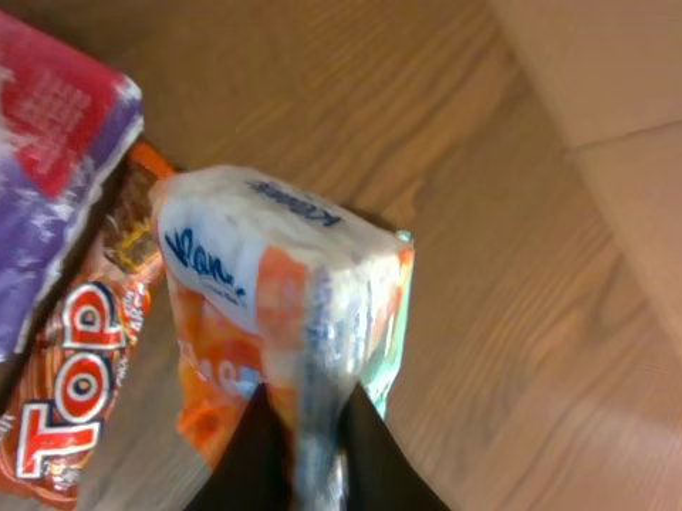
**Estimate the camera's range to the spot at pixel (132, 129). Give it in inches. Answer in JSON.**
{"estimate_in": 8.1}

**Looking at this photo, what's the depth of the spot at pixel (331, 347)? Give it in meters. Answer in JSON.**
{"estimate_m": 0.079}

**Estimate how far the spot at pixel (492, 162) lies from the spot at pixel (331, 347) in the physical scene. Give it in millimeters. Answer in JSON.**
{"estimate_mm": 338}

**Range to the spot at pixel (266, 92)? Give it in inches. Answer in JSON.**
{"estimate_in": 11.2}

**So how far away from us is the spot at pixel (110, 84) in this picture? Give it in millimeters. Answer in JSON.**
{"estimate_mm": 190}

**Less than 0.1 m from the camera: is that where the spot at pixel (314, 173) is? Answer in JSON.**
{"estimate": false}

